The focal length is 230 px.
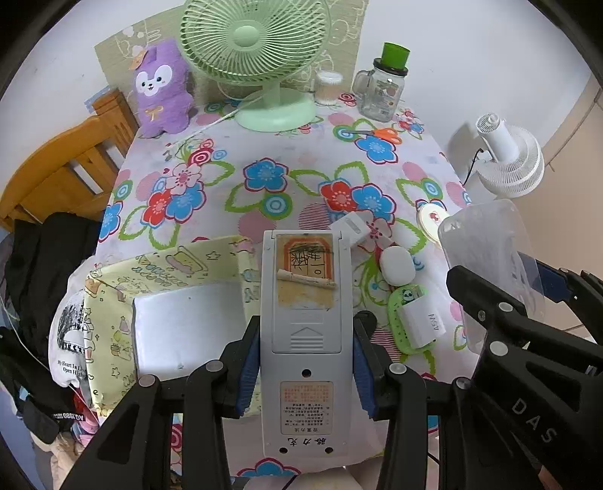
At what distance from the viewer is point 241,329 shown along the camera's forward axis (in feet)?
0.847

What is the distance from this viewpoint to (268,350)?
101 millimetres

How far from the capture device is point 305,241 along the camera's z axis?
0.371 feet

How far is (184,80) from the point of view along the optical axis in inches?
12.47

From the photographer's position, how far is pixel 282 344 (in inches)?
3.99

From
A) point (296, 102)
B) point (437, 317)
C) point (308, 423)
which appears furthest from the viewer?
point (296, 102)

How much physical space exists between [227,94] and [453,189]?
55.5 cm

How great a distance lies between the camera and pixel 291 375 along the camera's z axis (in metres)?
0.098

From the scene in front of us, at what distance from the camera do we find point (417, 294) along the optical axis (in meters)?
0.280

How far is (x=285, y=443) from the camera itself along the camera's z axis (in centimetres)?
8.9

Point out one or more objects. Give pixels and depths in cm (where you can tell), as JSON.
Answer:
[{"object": "green panda case", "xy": [396, 318], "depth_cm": 27.1}, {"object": "purple plush toy", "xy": [162, 91], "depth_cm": 29.7}, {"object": "white oval case", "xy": [398, 266], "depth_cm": 28.7}, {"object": "flowered tablecloth", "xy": [264, 151], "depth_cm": 37.2}, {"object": "yellow fabric storage box", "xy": [177, 298], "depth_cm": 26.4}, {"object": "green fan", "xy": [256, 57]}]

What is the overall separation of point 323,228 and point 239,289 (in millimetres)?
140

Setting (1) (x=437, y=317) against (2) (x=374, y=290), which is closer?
(1) (x=437, y=317)

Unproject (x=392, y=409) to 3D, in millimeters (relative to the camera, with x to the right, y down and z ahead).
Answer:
(30, 49, 62)

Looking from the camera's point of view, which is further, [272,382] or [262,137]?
[262,137]

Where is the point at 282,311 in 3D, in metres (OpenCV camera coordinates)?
(-0.010, 0.022, 0.105)

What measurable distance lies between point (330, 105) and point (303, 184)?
0.881ft

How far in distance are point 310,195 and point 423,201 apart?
0.643 ft
